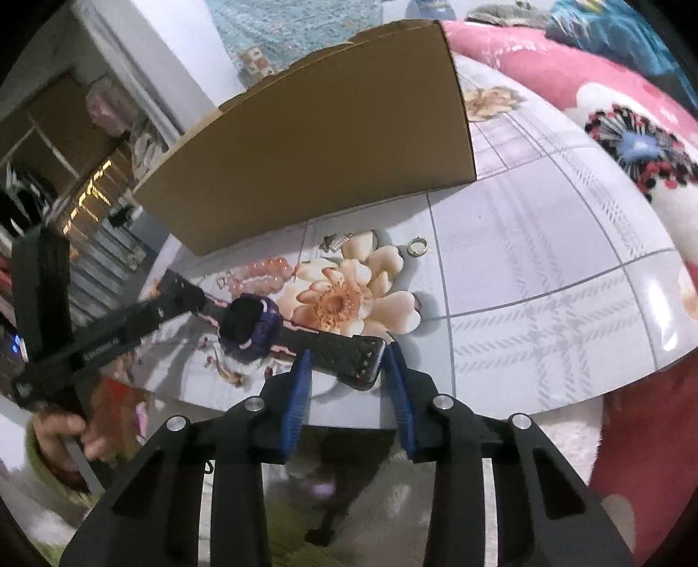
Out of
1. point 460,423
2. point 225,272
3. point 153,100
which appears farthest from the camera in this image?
point 153,100

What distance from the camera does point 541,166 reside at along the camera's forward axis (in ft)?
0.416

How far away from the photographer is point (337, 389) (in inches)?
4.88

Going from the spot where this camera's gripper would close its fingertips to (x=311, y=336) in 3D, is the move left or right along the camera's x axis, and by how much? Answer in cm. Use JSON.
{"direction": "left", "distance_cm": 1.9}

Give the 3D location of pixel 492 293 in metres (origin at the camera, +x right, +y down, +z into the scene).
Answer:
(0.069, 0.002, 0.114)

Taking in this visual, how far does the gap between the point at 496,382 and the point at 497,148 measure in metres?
0.166

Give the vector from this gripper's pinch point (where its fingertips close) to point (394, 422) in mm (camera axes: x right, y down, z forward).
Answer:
(20, 21, -25)

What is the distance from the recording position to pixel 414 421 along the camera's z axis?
0.072 m

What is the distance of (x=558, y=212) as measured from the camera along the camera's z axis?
108mm

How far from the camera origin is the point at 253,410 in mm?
74

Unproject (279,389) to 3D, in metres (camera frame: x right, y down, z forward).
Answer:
(-0.023, 0.036, 0.089)

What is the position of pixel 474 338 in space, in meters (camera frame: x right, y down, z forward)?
(0.057, 0.022, 0.108)

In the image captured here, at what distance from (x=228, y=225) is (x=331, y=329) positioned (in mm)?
151

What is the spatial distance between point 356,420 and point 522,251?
0.381 ft

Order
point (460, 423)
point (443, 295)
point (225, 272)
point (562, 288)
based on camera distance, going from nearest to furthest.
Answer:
1. point (460, 423)
2. point (562, 288)
3. point (443, 295)
4. point (225, 272)

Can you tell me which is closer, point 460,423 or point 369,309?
point 460,423

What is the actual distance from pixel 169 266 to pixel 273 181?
22.7 centimetres

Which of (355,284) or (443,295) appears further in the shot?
(355,284)

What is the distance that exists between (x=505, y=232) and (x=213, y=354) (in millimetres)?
206

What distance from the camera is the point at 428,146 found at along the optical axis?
143 millimetres

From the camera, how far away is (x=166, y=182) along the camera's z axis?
177 mm

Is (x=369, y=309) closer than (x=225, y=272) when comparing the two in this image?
Yes

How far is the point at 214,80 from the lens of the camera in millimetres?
1314

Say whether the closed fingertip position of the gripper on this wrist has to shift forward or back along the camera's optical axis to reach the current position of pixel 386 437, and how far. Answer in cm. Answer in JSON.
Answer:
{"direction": "back", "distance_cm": 2.4}

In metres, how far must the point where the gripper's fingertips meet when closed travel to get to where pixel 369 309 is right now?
0.031

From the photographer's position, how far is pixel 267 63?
4.574 ft
